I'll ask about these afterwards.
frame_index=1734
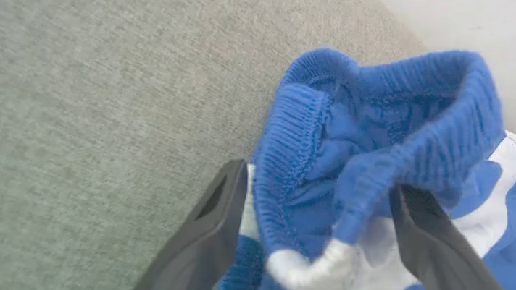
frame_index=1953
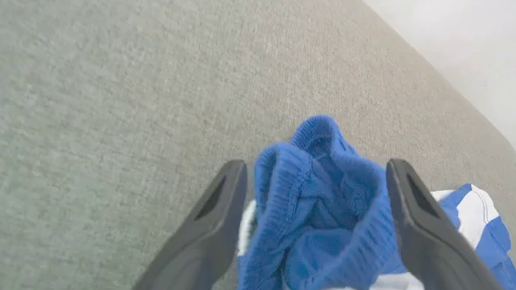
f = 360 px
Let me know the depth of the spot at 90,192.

0.153 metres

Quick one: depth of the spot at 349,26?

0.322 metres

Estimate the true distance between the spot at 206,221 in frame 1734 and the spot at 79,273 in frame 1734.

0.048 metres

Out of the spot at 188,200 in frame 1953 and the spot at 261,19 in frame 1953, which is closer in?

the spot at 188,200 in frame 1953

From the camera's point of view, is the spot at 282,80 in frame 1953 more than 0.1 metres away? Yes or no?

yes

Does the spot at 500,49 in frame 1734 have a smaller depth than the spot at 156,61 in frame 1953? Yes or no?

no

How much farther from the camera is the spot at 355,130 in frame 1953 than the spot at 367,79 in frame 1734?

0.137 metres

